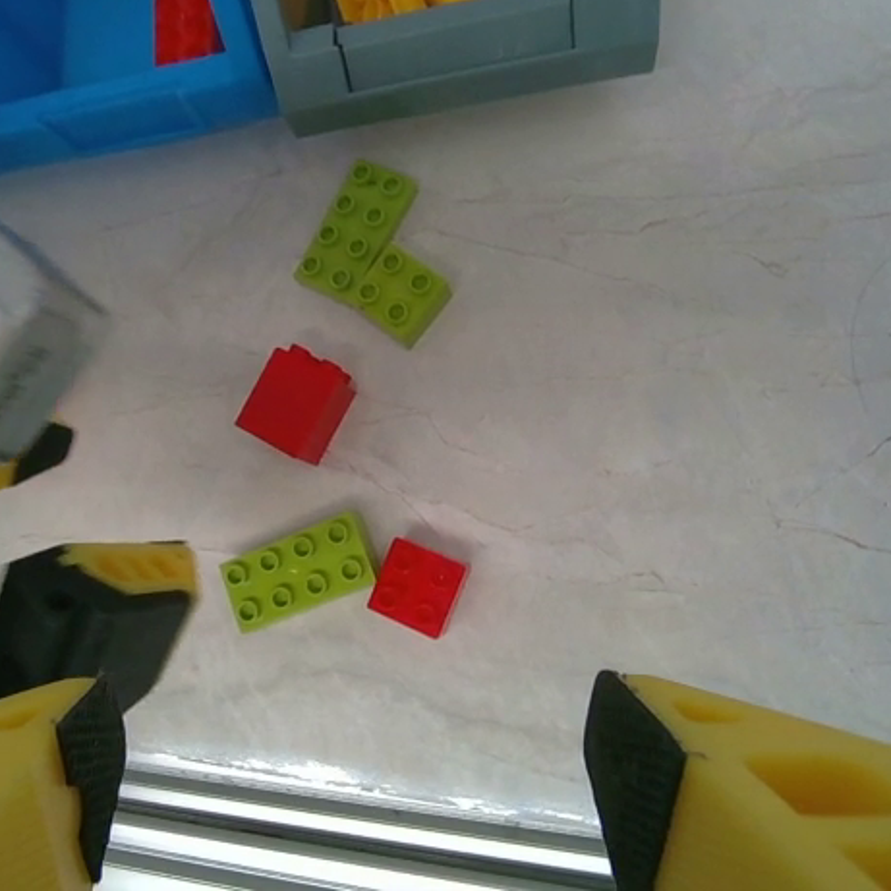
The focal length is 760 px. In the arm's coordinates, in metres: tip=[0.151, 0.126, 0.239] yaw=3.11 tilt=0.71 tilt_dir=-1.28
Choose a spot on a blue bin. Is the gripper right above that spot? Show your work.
Blue bin: pixel (120, 103)
Spot straight below the gripper: (497, 626)
Error right in the image: about -0.150 m
Error up in the image: about 0.230 m
Image right, in the arm's axes = (cos(yaw), sin(yaw)) = (cos(3.11), sin(3.11)) = (-1.000, 0.032)
Image up, in the arm's axes = (-sin(yaw), cos(yaw)) = (-0.032, -1.000)
Move = error right * image right + error up * image up = -0.150 * (-1.000, 0.032) + 0.230 * (-0.032, -1.000) = (0.143, -0.235) m
Target = tip + move = (0.151, 0.126) + (0.143, -0.235) = (0.294, -0.109) m
Distance to move = sqrt(0.143^2 + (-0.235)^2) = 0.275 m
Lined up (within 0.02 m)? 0.275 >= 0.02, so no
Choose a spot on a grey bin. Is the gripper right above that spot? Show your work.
Grey bin: pixel (468, 49)
Spot straight below the gripper: (497, 626)
Error right in the image: about 0.005 m, after correcting for the viewing angle (in raw pixels, the point is left of the landing spot)
Error up in the image: about 0.223 m
Image right, in the arm's axes = (cos(yaw), sin(yaw)) = (cos(3.11), sin(3.11)) = (-1.000, 0.032)
Image up, in the arm's axes = (-sin(yaw), cos(yaw)) = (-0.032, -1.000)
Move = error right * image right + error up * image up = 0.005 * (-1.000, 0.032) + 0.223 * (-0.032, -1.000) = (-0.012, -0.223) m
Target = tip + move = (0.151, 0.126) + (-0.012, -0.223) = (0.139, -0.097) m
Distance to move = sqrt((-0.012)^2 + (-0.223)^2) = 0.223 m
Lined up (within 0.02 m)? 0.223 >= 0.02, so no
